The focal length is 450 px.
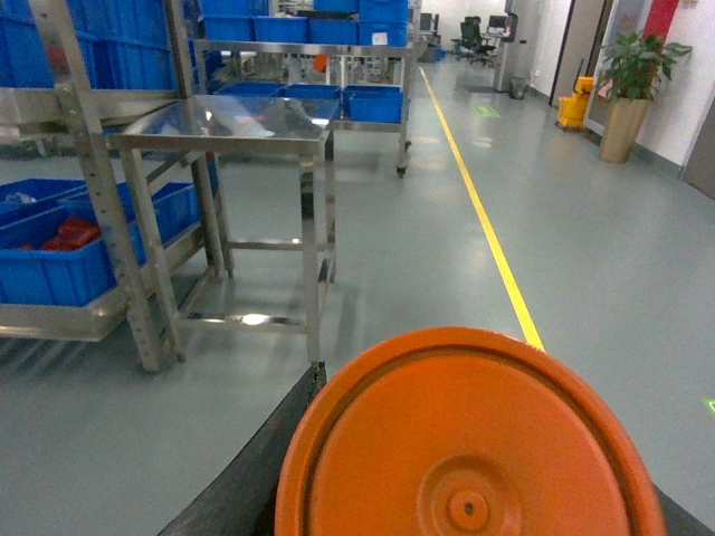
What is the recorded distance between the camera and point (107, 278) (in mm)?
1299

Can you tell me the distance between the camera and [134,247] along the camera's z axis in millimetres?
1406

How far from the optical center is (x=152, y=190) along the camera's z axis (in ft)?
4.207

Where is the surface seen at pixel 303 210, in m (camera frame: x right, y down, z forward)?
(-0.170, -0.185, 1.223)

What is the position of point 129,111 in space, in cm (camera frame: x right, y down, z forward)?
(-66.9, -47.4, 126.1)

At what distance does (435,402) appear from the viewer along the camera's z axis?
0.068 meters

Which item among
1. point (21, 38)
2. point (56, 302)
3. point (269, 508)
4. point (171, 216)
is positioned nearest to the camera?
point (269, 508)

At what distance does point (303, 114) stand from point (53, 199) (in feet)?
3.457

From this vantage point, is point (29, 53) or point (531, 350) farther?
point (29, 53)

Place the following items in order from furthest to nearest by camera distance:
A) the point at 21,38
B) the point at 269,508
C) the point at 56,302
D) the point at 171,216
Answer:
the point at 171,216, the point at 56,302, the point at 21,38, the point at 269,508

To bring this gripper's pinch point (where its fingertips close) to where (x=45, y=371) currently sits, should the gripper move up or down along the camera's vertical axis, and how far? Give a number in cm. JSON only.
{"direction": "down", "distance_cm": 29.1}

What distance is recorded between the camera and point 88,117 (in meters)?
1.065

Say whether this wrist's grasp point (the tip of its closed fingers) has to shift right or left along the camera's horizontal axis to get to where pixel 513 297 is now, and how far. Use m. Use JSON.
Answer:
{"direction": "right", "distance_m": 0.647}

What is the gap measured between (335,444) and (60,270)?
135.9 cm

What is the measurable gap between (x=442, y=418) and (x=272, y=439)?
1.04 inches

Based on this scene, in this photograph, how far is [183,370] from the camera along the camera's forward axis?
1527 mm

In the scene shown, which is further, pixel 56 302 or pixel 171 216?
pixel 171 216

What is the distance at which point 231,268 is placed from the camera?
2.029m

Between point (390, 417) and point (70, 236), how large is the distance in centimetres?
174.0

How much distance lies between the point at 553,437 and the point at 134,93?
1.599 m

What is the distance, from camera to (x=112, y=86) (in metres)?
1.368

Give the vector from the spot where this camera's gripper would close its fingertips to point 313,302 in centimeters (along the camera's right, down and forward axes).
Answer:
(-17.1, 5.0, 128.8)

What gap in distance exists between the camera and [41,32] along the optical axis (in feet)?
3.154

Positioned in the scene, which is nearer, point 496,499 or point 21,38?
point 496,499

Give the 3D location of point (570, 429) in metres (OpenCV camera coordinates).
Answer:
(0.038, 0.028, 0.083)

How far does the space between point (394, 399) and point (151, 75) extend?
1768 millimetres

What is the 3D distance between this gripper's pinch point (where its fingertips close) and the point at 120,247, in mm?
1338
